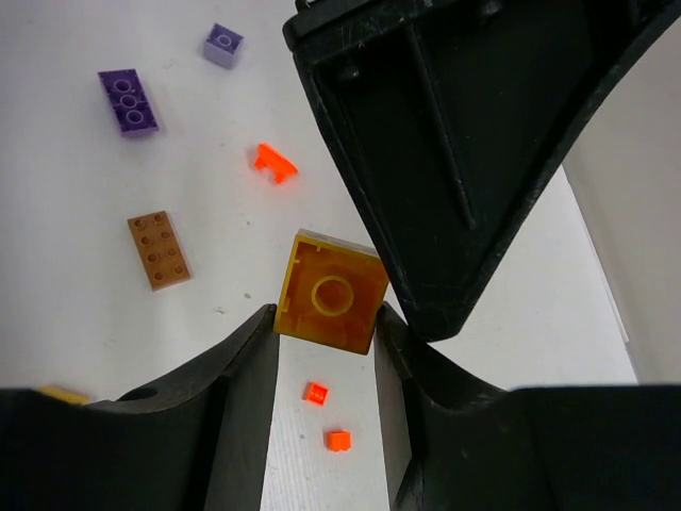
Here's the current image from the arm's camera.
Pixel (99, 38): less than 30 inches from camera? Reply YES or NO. YES
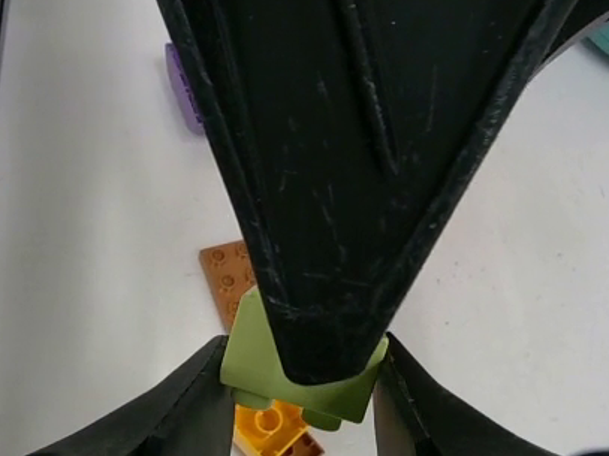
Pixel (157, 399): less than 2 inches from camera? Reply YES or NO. NO
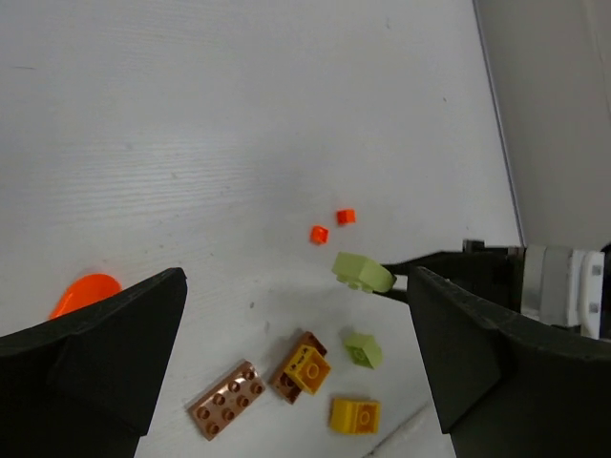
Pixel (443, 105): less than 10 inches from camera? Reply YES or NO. NO
